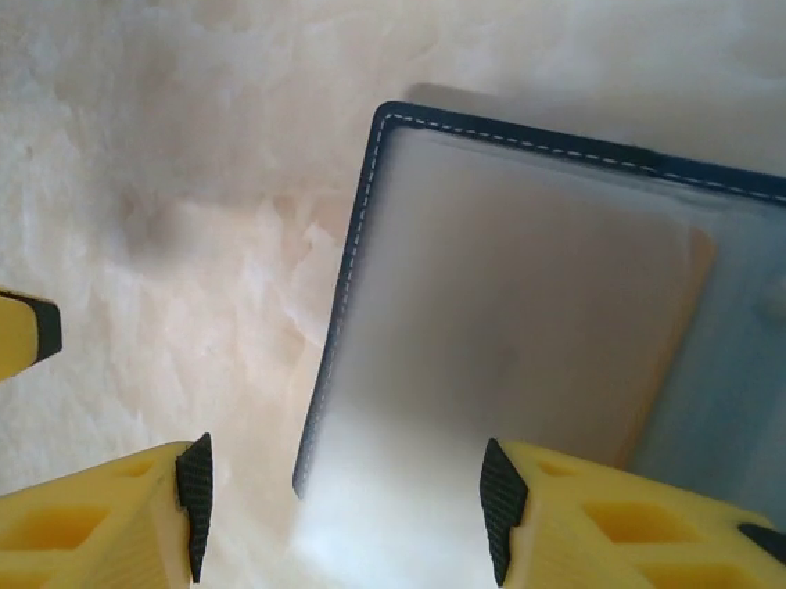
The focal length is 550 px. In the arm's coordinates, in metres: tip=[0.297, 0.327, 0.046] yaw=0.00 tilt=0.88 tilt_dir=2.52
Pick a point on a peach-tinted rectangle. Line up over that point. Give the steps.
Peach-tinted rectangle: at (535, 326)
Where the gripper would land: (455, 427)
Error right in the picture: about 0.018 m
Error up in the picture: about 0.023 m
Picture right, in the arm's axes = (cos(yaw), sin(yaw)) = (cos(0.00), sin(0.00)) = (1.000, 0.000)
Picture up, in the arm's axes = (-sin(yaw), cos(yaw)) = (0.000, 1.000)
Move = error right * picture right + error up * picture up = 0.018 * (1.000, 0.000) + 0.023 * (0.000, 1.000) = (0.018, 0.023) m
Target = tip + move = (0.297, 0.327) + (0.018, 0.023) = (0.315, 0.350) m
Length of the move = sqrt(0.018^2 + 0.023^2) = 0.029 m
Lined up already (within 0.02 m)? 0.029 >= 0.02, so no
